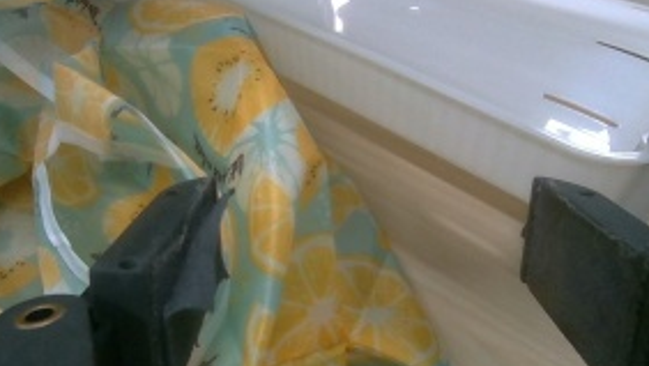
Checking: how far is the surface at [180, 337] from my camera right now (cm)?
7.9 centimetres.
Compute the depth difference, the surface at [360, 291] minus the surface at [309, 291]. [cm]
2.6 centimetres.
Check if the surface at [291, 183] is closer to camera than the surface at [123, 130].
Yes.
Let me know the depth of the surface at [270, 33]. [cm]
24.1 centimetres.
how far the surface at [516, 51] from the surface at [291, 183]
[cm]
19.1 centimetres.
